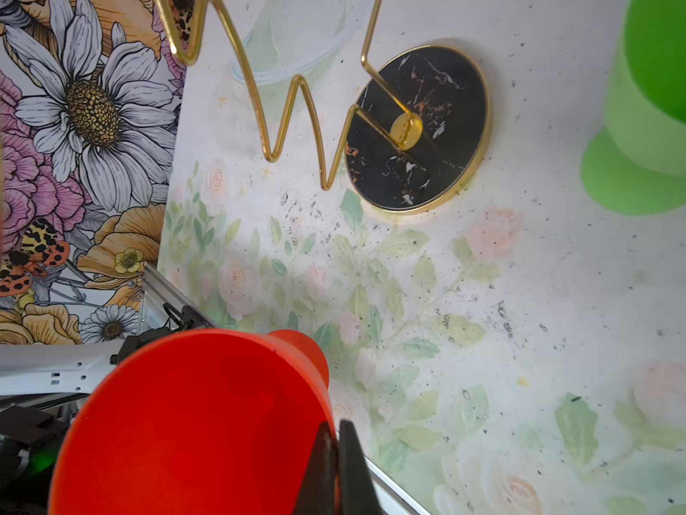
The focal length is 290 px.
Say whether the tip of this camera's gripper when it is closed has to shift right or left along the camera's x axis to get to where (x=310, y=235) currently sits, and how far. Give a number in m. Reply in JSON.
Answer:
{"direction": "left", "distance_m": 0.044}

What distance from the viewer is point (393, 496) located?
32.7cm

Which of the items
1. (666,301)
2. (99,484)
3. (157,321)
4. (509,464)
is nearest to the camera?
(99,484)

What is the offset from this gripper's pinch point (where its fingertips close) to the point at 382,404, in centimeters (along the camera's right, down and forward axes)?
(4.9, 10.9, 24.4)

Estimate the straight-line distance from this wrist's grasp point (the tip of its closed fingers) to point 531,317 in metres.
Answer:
0.237

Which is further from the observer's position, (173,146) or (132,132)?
(173,146)

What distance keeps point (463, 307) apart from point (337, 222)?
179 millimetres

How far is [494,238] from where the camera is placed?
27.6cm

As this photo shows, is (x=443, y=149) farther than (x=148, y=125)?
No

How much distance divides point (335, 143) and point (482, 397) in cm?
32.2

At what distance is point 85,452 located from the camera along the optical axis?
81mm

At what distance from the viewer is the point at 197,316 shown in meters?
0.548

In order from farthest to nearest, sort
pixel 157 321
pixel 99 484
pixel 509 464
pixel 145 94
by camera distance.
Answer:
pixel 157 321
pixel 145 94
pixel 509 464
pixel 99 484

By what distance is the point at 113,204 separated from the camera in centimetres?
61.4

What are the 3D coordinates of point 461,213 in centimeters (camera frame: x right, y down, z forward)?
(11.7, -4.0, 29.3)

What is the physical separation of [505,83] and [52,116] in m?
0.708

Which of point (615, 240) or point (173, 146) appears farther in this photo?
point (173, 146)

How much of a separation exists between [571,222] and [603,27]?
14.2cm

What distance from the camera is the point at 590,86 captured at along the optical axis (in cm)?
24.3

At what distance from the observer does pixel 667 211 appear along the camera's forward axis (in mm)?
215

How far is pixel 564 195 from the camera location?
248 millimetres

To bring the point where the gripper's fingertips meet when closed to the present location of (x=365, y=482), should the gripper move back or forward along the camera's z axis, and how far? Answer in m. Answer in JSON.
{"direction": "back", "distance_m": 0.026}

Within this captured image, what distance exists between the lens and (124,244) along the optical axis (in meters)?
0.651

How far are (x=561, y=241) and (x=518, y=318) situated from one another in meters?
0.070

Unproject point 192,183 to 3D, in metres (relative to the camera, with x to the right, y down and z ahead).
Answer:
(-0.307, -0.139, 0.584)

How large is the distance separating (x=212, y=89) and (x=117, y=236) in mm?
371

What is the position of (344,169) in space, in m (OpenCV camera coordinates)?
(0.000, -0.104, 0.375)
